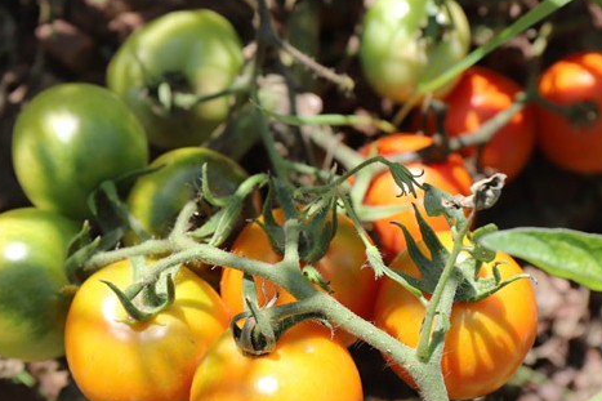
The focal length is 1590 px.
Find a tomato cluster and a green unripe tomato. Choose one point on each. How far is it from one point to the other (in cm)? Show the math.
Tomato cluster: at (212, 304), depth ≈ 53.4 cm
Green unripe tomato: at (17, 284), depth ≈ 55.5 cm
Offset across the image ≈ 6.9 cm
Depth offset = 55.5 − 53.4 = 2.1 cm
Straight-line distance = √(offset across the image² + depth offset²) = √(6.9² + 2.1²) = 7.2 cm
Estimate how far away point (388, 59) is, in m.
0.635
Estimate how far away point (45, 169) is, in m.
0.576
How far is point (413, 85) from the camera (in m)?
0.638
